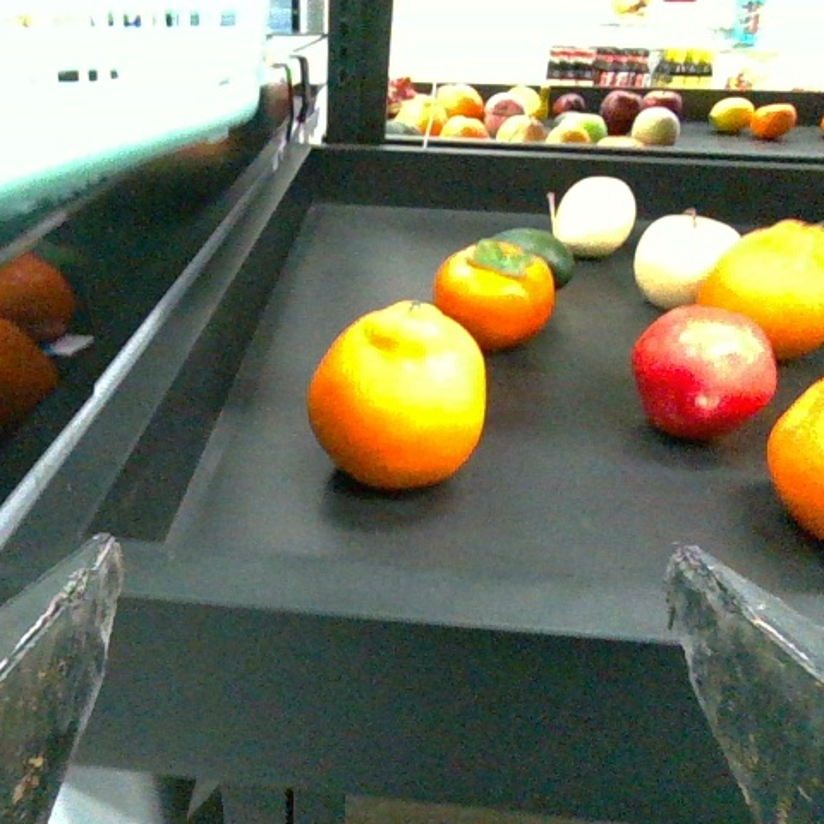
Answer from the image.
Prompt: Hey, how wide's the orange at (395, 399) in cm? Round it. Answer in JSON.
Response: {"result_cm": 9}

